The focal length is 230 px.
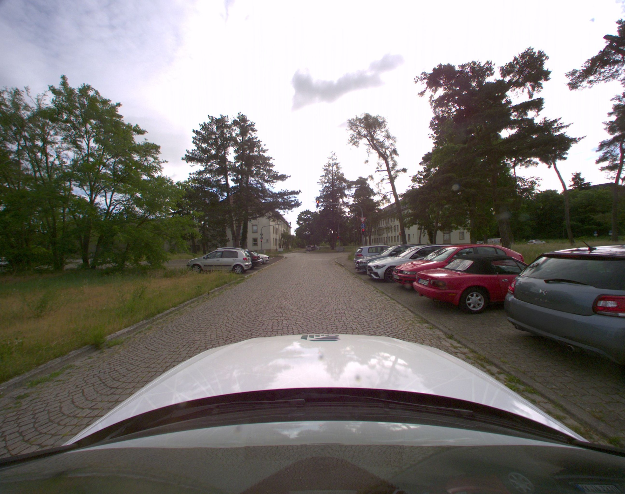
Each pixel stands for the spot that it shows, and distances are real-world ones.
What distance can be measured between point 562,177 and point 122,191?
4811cm

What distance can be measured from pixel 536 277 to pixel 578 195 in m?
115

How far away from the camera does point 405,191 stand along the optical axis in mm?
15776

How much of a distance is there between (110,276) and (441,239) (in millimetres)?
68861

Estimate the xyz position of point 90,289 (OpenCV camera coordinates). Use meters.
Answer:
(-8.57, 1.62, 8.85)

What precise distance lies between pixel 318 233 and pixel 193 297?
48.8m

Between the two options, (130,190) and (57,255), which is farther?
(57,255)

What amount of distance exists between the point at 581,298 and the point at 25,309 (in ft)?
37.0

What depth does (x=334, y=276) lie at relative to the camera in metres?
11.7

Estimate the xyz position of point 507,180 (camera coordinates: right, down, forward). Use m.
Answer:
(11.85, -4.02, 14.53)

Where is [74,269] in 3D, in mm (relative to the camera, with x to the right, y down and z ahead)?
(-13595, 1301, 13104)

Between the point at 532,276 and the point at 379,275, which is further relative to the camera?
the point at 379,275

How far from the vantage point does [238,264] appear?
14.3 m

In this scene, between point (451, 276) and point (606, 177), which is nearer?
point (451, 276)

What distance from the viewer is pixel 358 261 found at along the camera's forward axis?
12.8 m

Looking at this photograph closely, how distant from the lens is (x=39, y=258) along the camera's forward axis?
11234 millimetres

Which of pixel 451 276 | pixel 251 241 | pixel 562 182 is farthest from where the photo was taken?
pixel 251 241

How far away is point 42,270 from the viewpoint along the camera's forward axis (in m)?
11.2

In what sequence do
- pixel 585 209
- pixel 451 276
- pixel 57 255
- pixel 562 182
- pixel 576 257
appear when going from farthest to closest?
pixel 585 209 → pixel 562 182 → pixel 57 255 → pixel 451 276 → pixel 576 257

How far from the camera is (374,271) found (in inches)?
387

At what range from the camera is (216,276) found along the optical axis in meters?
11.3

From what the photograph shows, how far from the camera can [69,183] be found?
10.9 metres

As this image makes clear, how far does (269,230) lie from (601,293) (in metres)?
62.5
